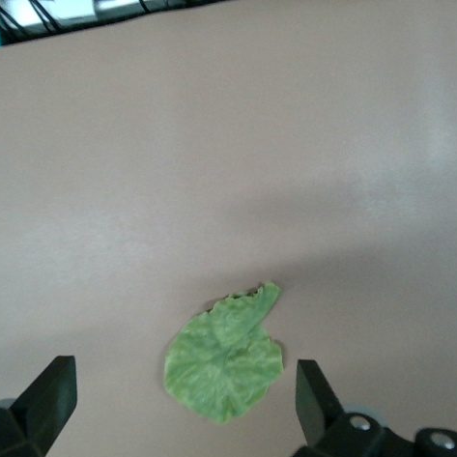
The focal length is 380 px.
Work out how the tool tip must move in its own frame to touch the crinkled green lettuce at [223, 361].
Shift 2.3 centimetres to the right, 7.9 centimetres down and 19.7 centimetres forward.
